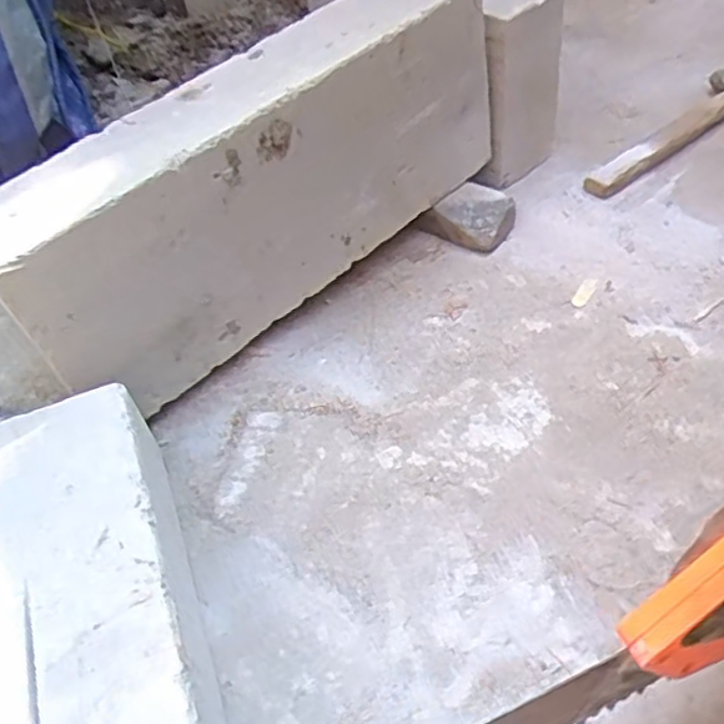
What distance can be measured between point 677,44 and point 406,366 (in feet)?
2.331

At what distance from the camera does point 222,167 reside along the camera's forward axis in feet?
1.917

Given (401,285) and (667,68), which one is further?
(667,68)

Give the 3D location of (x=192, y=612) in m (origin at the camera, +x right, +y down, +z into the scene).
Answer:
(-0.121, 0.180, 0.546)

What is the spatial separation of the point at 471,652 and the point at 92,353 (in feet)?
1.184

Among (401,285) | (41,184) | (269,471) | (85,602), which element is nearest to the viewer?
(85,602)

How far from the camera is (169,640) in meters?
0.434

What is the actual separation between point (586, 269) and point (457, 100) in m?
0.212

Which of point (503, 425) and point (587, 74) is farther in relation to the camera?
point (587, 74)

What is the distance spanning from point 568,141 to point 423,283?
0.999 feet

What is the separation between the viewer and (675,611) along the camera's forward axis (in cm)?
35.9

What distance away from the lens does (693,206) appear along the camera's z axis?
78.1 cm

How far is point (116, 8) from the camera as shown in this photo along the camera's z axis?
125.4cm

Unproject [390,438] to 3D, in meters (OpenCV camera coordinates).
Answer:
(0.024, 0.065, 0.631)

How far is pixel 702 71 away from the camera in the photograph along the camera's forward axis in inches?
38.41

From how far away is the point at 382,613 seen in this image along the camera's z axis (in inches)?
20.88

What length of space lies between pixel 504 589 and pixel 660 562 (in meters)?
0.114

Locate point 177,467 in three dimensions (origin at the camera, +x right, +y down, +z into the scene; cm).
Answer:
(-15.4, 8.8, 63.2)

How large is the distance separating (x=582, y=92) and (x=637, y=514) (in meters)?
0.634

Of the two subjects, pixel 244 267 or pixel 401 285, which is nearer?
pixel 244 267

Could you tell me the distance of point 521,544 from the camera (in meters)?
0.552

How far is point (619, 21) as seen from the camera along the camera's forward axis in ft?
3.601

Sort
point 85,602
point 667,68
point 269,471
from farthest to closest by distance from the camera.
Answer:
point 667,68 > point 269,471 > point 85,602
